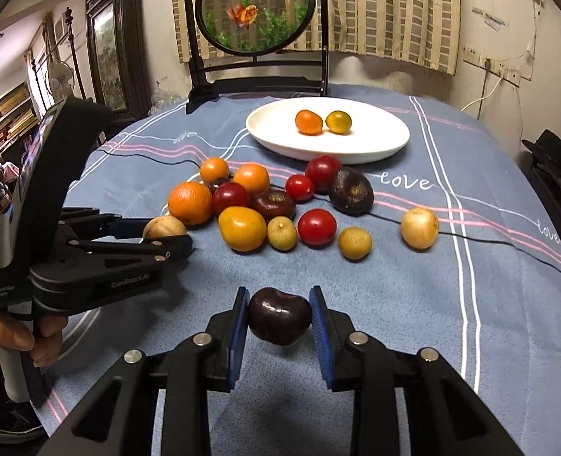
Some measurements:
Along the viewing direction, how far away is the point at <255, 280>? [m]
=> About 0.184 m.
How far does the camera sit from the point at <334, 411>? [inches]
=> About 4.4 in.
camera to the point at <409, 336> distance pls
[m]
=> 0.140 m or so.
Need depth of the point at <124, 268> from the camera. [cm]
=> Somewhere near 10.5 cm.
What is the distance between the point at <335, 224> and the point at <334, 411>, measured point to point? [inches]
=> Roughly 5.7 in in a straight line.
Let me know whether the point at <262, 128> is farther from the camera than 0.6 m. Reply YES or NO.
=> NO
